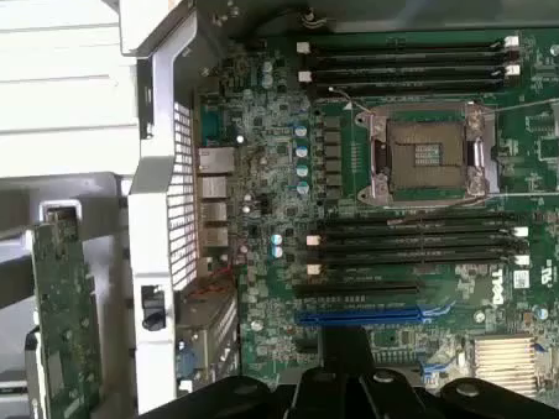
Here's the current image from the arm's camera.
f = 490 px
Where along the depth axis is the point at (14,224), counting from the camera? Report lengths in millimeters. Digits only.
384
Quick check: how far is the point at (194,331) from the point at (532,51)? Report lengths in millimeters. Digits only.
303
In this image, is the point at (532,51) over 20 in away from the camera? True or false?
false
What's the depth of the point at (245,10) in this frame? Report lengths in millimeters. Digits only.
296
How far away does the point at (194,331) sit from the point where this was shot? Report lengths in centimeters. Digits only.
26
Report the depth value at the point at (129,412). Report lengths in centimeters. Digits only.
39
